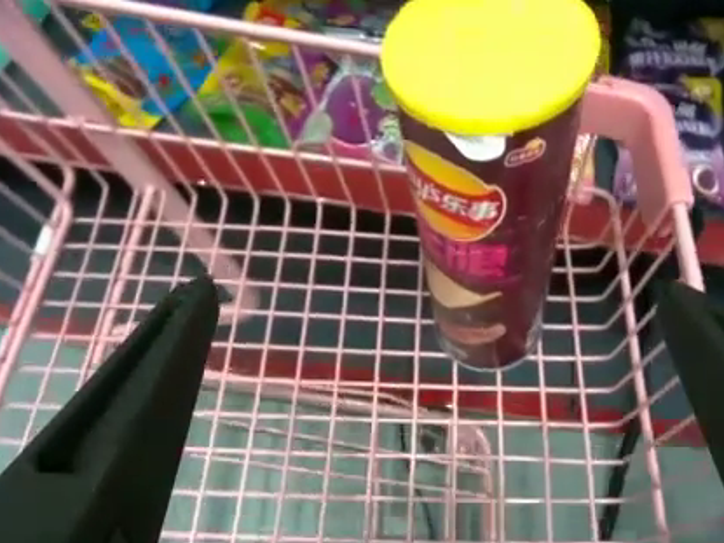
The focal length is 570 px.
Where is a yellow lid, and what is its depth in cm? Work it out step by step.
Location: (487, 60)
Endpoints: (382, 67), (594, 67)
Size in pixels = 594 - 382 = 212 px
Actual size ≈ 6.6 cm
Distance = focal length · actual size / size in pixels = 570 · 6.6 / 212 = 17.7 cm
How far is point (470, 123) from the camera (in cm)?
17.3
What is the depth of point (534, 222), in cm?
22.0
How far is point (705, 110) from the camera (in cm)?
55.5
